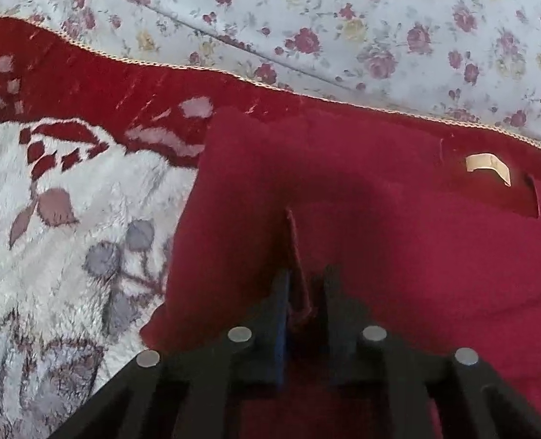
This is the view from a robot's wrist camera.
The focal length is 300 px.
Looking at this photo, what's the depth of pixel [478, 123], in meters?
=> ~0.261 m
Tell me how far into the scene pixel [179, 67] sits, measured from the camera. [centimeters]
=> ~27.7 cm
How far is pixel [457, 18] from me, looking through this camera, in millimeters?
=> ~201 mm
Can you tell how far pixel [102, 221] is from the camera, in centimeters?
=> ~15.6 cm
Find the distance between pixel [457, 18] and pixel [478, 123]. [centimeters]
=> ~12.1 cm
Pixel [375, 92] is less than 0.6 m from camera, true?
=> Yes
